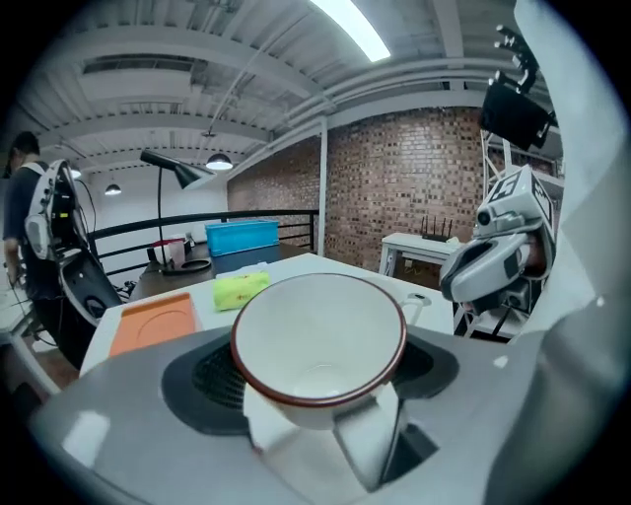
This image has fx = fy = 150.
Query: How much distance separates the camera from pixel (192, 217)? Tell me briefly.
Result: About 1.22 m.
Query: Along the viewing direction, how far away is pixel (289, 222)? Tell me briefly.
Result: Roughly 3.26 m.
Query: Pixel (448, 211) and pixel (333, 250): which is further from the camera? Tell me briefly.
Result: It would be pixel (333, 250).
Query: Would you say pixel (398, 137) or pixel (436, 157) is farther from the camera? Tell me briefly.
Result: Pixel (398, 137) lies farther out.
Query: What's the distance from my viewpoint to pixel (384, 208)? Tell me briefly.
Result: Looks like 1.89 m.
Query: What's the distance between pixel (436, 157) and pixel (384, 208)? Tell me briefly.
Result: 0.94 m or so.
